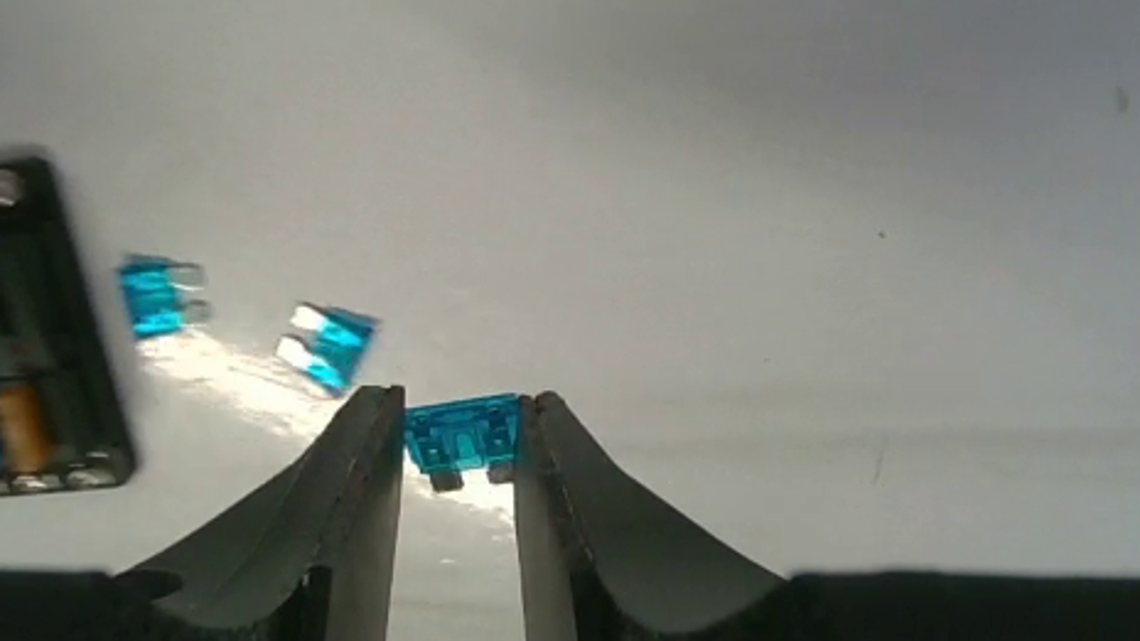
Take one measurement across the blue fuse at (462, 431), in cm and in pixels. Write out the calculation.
Real size ~ 1.0 cm
Opposite edges: (458, 400), (468, 468)
Size in the image = sqrt((468 - 458)**2 + (468 - 400)**2) = 69 px
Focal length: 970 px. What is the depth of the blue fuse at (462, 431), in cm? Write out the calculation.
Depth = focal length * real size / size in the image = 970 * 1.0 / 69 = 14.1 cm
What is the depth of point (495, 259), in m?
0.22
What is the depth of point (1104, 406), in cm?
21.1
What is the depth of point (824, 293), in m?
0.21
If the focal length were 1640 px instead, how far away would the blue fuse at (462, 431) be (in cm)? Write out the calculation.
Depth = focal length * real size / size in the image = 1640 * 1.0 / 69 = 23.8 cm
